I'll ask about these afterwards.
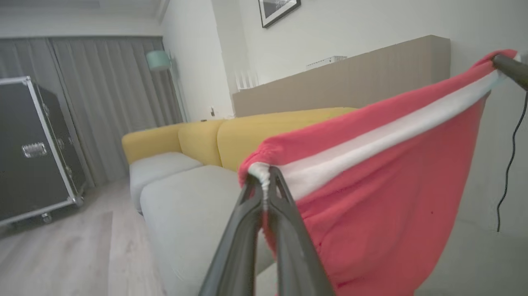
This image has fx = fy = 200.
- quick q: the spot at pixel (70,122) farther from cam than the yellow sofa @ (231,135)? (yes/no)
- yes
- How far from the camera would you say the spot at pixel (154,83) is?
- Around 3.07 meters.
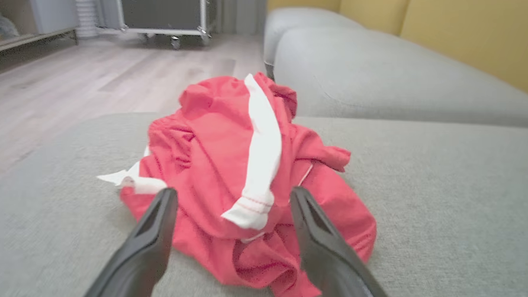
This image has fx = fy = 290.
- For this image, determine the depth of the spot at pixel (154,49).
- Its depth is about 2.43 meters.
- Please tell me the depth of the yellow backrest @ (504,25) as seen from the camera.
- About 0.94 meters.
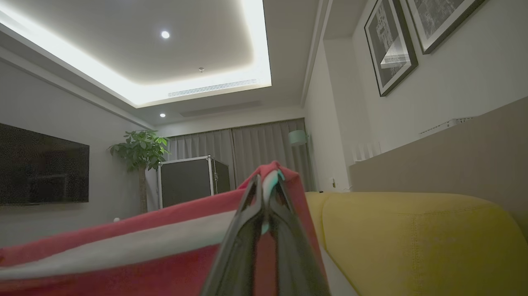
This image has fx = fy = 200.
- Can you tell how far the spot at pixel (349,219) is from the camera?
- Close to 0.87 meters.
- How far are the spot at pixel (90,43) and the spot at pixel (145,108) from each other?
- It's about 1.25 meters.
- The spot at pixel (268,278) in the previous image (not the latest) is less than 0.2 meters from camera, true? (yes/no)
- yes
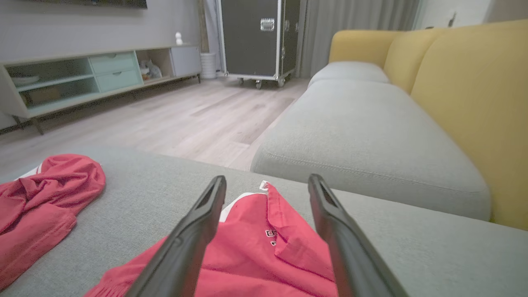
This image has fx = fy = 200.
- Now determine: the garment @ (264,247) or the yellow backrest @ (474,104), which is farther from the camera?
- The yellow backrest is the farther one.
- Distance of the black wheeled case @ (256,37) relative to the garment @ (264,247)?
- Just about 2.51 meters.
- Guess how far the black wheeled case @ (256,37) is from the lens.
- The depth is 2.22 meters.
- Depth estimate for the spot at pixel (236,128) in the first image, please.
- 1.34 meters or so.
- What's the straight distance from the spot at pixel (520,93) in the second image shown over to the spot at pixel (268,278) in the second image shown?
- The distance is about 0.90 meters.
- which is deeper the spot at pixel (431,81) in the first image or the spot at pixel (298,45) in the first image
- I'd go with the spot at pixel (298,45) in the first image.
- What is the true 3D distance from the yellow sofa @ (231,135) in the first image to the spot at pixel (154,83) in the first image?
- I get 2.44 meters.
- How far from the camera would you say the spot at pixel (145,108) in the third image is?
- Roughly 3.38 meters.
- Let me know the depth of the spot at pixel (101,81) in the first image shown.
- I'd say 2.68 meters.
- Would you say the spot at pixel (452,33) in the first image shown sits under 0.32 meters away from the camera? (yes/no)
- no
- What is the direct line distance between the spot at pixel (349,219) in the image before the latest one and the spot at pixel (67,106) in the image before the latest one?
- Looks like 3.22 meters.
